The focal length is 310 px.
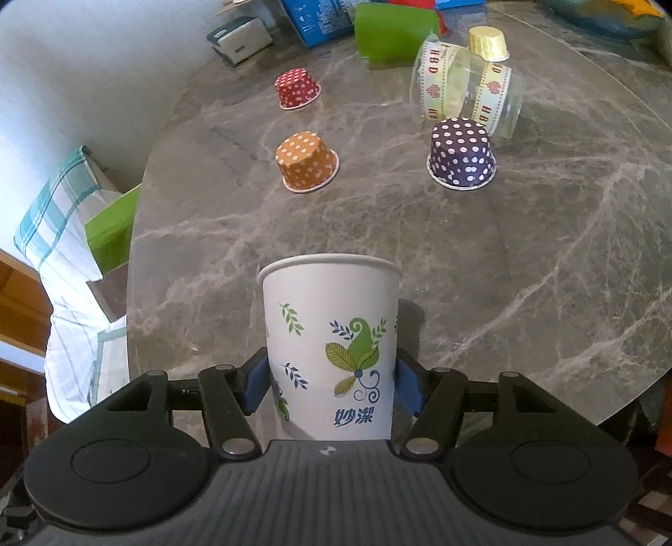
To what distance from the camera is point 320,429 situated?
0.342 ft

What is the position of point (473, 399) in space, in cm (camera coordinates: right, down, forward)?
(4.3, 3.6, 8.4)

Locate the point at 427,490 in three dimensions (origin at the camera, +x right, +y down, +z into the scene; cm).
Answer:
(1.6, 3.6, 4.3)

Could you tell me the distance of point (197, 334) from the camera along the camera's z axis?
0.717 feet

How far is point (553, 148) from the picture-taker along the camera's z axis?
176 millimetres

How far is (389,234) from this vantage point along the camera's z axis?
0.641 ft

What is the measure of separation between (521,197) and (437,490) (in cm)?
19.0

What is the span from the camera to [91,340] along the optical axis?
2.587ft

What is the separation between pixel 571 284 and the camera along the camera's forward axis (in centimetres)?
14.1

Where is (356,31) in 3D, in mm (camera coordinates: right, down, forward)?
(24, -254, 243)

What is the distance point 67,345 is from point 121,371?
247 mm

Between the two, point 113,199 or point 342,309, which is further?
point 113,199

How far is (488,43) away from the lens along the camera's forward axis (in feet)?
0.72

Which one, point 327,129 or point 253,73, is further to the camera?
point 253,73

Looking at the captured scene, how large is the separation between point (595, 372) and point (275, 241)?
0.23 m

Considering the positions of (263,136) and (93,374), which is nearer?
(263,136)

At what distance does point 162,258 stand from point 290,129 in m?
0.18

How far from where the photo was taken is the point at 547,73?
0.677 ft

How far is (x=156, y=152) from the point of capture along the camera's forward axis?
391mm

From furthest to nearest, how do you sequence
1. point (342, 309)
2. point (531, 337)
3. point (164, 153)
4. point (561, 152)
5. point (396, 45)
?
1. point (164, 153)
2. point (396, 45)
3. point (561, 152)
4. point (531, 337)
5. point (342, 309)

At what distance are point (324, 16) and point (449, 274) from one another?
15.68 inches

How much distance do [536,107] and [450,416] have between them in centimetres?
26.6

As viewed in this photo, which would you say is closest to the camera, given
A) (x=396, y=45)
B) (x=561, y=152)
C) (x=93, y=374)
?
(x=561, y=152)
